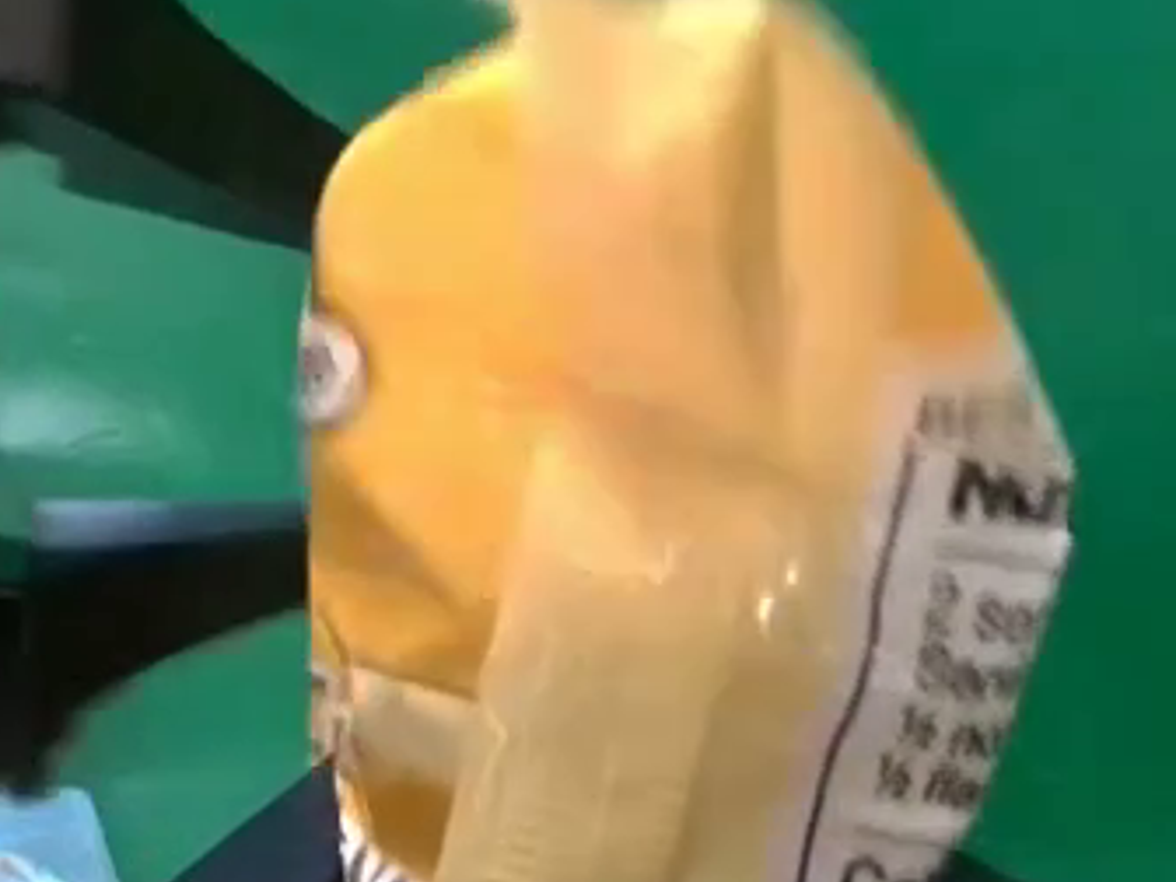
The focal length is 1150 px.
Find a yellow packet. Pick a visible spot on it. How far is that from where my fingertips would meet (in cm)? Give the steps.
Where the fingertips would meet: at (585, 810), depth ≈ 10.9 cm
Yellow packet: at (656, 579), depth ≈ 6.1 cm
Forward = object depth − fingertip depth = 6.1 − 10.9 = -4.8 cm
Right of the fingertips ≈ -0.1 cm
Down from the fingertips ≈ -2.0 cm
Straight-line distance = √(forward² + right² + down²) = √((-4.8)² + (-0.1)² + (-2.0)²) = 5.2 cm
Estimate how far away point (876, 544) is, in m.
0.062
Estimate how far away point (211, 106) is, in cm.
13.5
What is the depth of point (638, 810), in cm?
6.2
